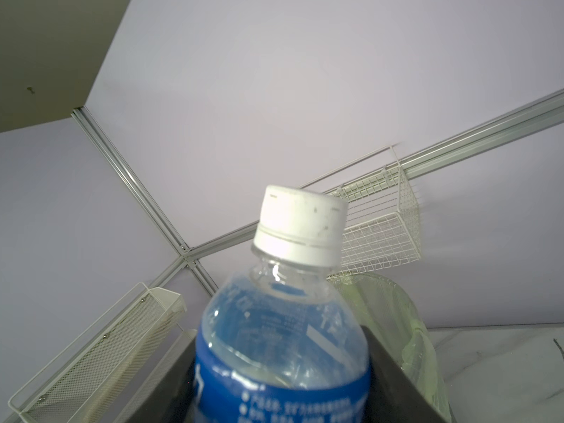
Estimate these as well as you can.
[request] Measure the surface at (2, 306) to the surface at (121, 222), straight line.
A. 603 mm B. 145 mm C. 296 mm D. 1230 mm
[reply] C
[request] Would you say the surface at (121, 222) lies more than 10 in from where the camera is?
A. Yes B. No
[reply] A
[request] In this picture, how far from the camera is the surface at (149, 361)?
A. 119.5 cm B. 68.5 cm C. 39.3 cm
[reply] B
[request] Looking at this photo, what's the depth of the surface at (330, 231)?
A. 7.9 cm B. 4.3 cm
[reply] A
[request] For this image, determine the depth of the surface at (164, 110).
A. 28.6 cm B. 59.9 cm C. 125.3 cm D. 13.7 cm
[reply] B
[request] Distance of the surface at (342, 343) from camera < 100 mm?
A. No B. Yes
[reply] B
